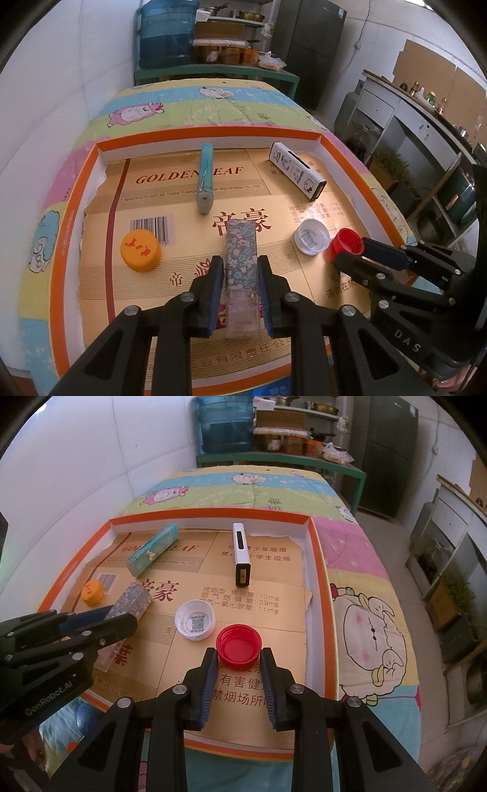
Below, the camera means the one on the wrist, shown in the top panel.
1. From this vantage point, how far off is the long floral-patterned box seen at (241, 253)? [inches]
Its depth is about 4.7 in.
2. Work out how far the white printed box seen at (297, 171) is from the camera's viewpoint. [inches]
About 7.4 in.
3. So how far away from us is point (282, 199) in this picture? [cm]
Estimated at 17.8 cm.
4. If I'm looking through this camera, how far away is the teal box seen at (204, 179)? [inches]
Depth: 5.7 in.
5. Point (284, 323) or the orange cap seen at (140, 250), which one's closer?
Point (284, 323) is closest.
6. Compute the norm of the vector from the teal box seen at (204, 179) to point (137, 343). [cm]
12.2 cm or so.
